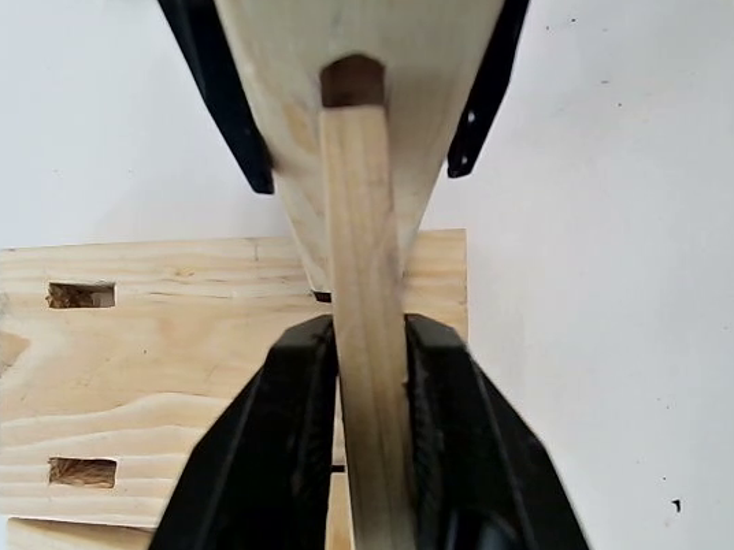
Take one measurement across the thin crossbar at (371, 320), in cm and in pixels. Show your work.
Actual size ≈ 1.3 cm
Edges: (333, 323), (402, 318)
Size in pixels = √((402 - 333)² + (323 - 318)²) = 69 px
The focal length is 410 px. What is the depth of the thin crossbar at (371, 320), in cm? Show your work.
Distance from the camera = focal length × actual size / size in pixels = 410 × 1.3 / 69 = 7.7 cm
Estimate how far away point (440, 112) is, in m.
0.083
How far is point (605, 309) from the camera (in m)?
0.212
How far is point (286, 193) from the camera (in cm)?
11.0
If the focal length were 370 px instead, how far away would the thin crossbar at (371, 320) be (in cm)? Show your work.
Distance from the camera = focal length × actual size / size in pixels = 370 × 1.3 / 69 = 7.0 cm
